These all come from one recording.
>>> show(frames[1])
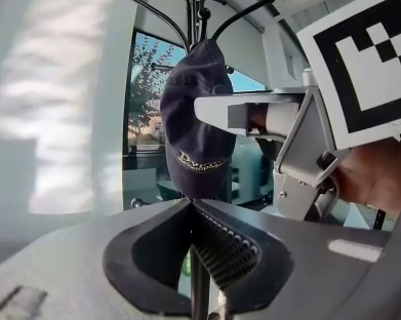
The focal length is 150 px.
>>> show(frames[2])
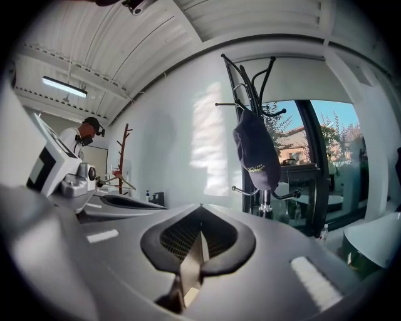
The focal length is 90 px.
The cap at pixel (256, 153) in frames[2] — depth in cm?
25 centimetres from the camera.

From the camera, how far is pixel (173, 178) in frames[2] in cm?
The depth is 83 centimetres.

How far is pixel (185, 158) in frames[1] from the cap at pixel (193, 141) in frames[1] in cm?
Straight line: 3 centimetres.

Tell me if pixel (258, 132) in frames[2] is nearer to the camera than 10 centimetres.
Nope

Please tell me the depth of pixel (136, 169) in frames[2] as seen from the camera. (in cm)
114 centimetres from the camera.

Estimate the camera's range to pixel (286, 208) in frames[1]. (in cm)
It's 12 centimetres away.

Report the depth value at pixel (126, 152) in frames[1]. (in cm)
Its depth is about 70 centimetres.

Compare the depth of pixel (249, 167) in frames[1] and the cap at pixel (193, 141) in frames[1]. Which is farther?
That would be pixel (249, 167) in frames[1].

